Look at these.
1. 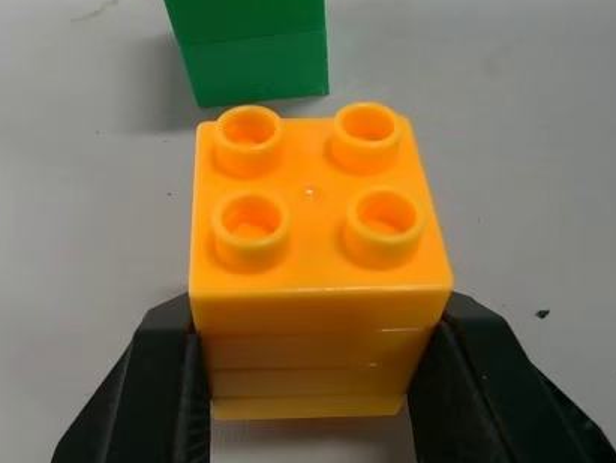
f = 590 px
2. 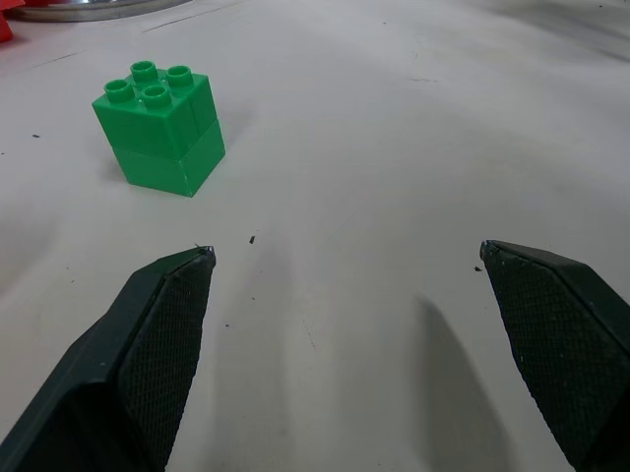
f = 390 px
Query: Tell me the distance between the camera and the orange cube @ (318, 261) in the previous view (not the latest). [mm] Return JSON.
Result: {"value_mm": 77}
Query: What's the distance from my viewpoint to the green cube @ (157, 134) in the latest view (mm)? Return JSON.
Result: {"value_mm": 144}
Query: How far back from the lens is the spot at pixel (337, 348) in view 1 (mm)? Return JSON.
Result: {"value_mm": 84}
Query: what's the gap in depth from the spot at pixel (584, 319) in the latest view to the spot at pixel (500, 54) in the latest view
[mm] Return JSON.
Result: {"value_mm": 186}
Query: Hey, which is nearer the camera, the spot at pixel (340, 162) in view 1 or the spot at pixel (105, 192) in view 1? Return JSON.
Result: {"value": "spot at pixel (340, 162) in view 1"}
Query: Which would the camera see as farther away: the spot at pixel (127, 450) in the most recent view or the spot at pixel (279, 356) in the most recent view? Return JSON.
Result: {"value": "spot at pixel (279, 356) in the most recent view"}
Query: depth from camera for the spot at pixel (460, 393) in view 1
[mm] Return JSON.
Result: {"value_mm": 71}
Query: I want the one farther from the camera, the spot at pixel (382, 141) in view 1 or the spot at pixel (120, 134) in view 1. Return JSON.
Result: {"value": "spot at pixel (120, 134) in view 1"}
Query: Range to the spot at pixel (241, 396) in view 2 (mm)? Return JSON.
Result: {"value_mm": 106}
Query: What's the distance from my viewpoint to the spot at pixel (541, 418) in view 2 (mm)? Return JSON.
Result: {"value_mm": 99}
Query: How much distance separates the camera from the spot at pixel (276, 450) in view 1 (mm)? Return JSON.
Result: {"value_mm": 96}
